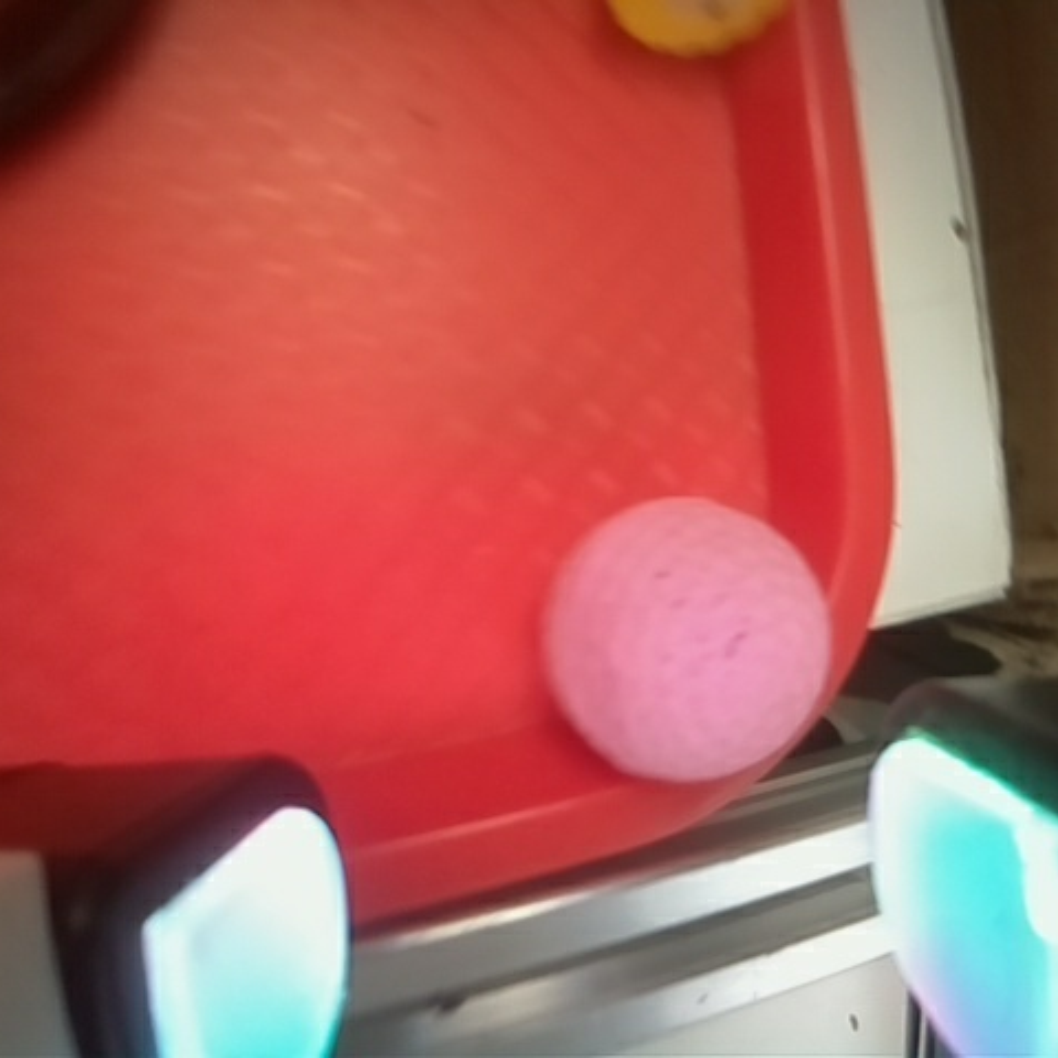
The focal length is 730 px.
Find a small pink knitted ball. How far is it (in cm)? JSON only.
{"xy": [691, 638], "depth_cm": 9.4}
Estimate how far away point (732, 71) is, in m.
0.132
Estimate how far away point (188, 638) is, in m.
0.105
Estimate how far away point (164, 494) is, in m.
0.104
